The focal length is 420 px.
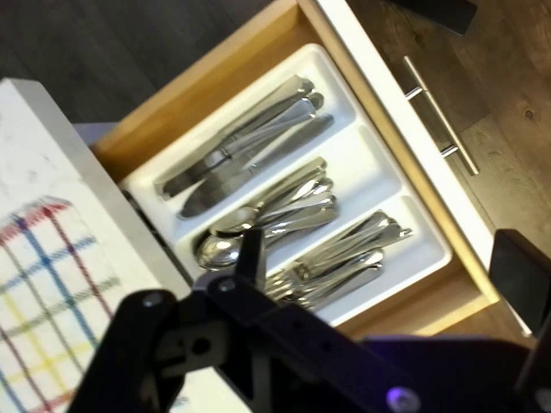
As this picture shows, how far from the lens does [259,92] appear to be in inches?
18.98

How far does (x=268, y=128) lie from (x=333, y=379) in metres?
0.45

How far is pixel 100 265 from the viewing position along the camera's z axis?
15.85 inches

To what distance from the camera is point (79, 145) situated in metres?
0.41

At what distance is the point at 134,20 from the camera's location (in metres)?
1.25

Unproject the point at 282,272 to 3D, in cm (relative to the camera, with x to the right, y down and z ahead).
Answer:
(0.9, 8.2, 52.7)

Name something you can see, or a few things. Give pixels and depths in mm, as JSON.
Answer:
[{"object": "white tray", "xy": [372, 163], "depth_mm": 491}]

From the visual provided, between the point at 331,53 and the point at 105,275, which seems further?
the point at 331,53

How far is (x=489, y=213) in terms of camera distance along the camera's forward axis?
1.18m

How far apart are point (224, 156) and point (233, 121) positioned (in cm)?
4.4

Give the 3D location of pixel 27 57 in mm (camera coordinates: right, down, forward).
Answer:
(-752, -455, 1335)

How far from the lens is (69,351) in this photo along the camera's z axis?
42.8 centimetres

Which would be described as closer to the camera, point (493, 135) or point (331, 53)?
point (331, 53)

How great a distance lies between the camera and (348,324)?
53.5 cm

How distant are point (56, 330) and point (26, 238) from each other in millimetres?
94

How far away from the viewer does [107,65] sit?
4.248ft

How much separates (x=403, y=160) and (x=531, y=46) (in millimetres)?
916

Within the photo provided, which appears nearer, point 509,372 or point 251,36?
point 509,372
